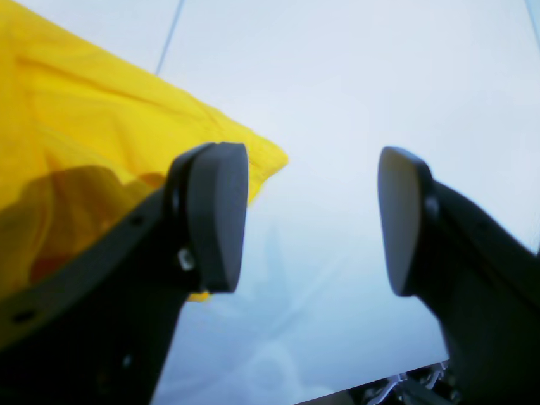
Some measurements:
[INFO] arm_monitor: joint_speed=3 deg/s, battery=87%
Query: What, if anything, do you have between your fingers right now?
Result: Nothing, they're open and empty.
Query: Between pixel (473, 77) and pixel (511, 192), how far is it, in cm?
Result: It comes to 28.5 centimeters.
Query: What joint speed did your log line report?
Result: 3 deg/s
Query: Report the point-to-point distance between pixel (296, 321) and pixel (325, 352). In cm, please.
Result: It's about 7.5 centimeters.
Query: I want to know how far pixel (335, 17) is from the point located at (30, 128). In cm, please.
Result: Approximately 24.9 centimeters.
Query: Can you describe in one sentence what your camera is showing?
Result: Two dark gripper fingers are open above a pale, smooth surface, with a bright yellow cloth on the left and something dark and shiny at the lower right.
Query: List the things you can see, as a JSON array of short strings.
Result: ["yellow cloth", "pale surface", "two dark gripper fingers", "dark shiny object at the lower right"]
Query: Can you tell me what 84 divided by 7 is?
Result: 12
